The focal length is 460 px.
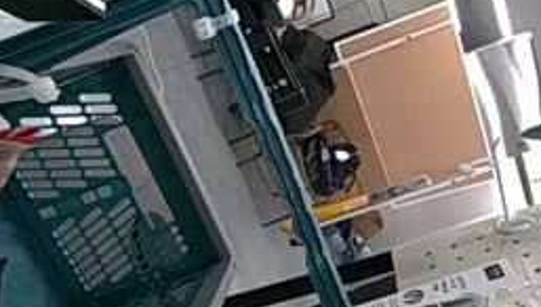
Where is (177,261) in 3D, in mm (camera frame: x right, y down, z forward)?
(-78, 93, 399)

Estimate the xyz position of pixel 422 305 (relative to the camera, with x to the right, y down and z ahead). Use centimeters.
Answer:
(11.1, 11.2, 32.3)

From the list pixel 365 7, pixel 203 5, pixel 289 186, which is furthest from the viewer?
pixel 365 7

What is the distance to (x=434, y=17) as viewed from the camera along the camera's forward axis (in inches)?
110.11

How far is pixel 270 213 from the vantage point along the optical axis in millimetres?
3003

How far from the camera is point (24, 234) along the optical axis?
1.320 feet

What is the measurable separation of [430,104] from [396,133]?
28.8 cm

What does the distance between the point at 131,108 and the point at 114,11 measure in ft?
0.577

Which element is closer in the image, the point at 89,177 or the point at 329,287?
the point at 329,287

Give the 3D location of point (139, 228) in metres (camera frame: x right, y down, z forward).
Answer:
(-0.110, 0.064, 0.401)

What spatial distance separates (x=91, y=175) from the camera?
15.98 inches

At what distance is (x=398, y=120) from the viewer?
291.2 cm

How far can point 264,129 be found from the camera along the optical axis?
7.87 inches

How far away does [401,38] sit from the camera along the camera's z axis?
2.823 m

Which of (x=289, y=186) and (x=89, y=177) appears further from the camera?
(x=89, y=177)

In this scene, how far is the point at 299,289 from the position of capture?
0.563m

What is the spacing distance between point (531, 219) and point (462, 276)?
0.163 m

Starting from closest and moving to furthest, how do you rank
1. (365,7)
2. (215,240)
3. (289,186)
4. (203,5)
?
(203,5) < (289,186) < (215,240) < (365,7)

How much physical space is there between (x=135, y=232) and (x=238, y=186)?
7.919 feet

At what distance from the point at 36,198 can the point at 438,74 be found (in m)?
2.814

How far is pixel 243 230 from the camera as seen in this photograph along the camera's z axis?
2.673m

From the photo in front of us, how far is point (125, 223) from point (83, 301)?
0.269ft
